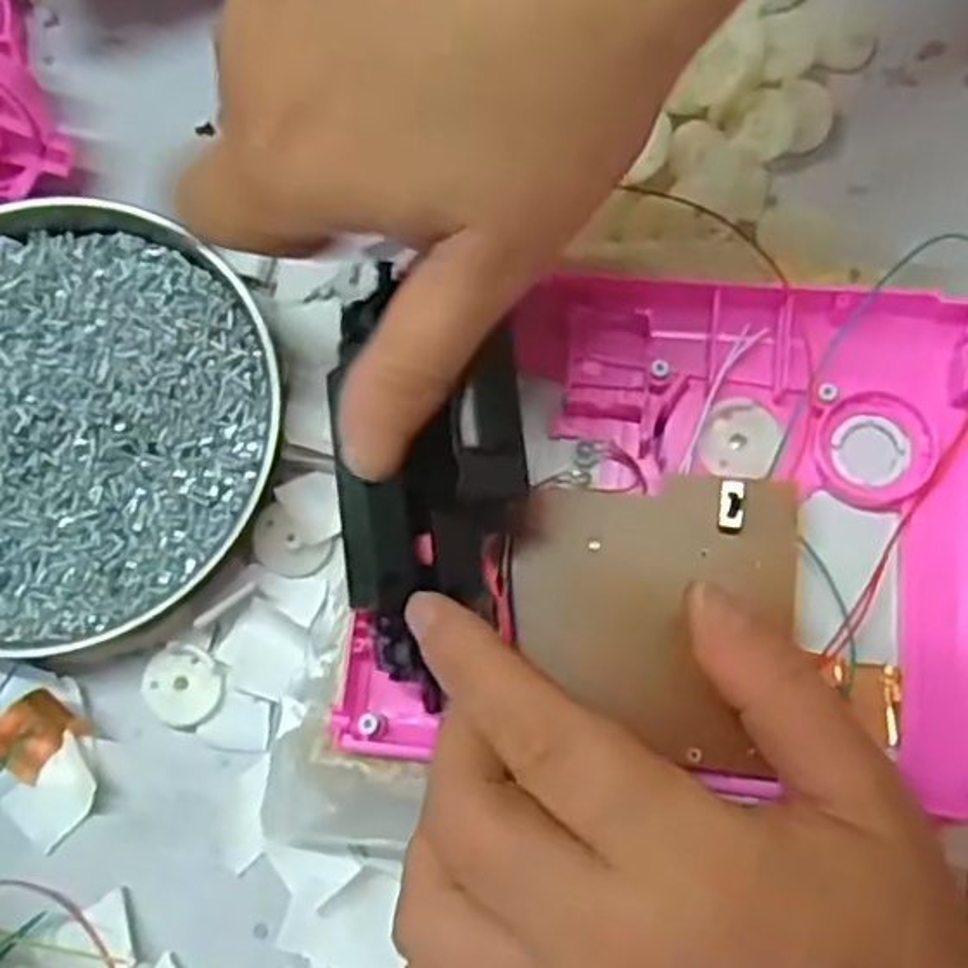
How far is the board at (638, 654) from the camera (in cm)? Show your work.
Opposite edges: (686, 475), (688, 769)
Physical span ≈ 7.5 cm
Span in pixels = √((688 - 686)² + (769 - 475)²) = 294 px
Focal length ≈ 1010 px
Depth = focal length · physical span / span in pixels = 1010 · 7.5 / 294 = 25.8 cm
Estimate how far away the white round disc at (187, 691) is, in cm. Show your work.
Opposite edges: (182, 642), (182, 730)
Physical span ≈ 2.5 cm
Span in pixels = 730 - 642 = 88 px
Depth = focal length · physical span / span in pixels = 1010 · 2.5 / 88 = 28.7 cm
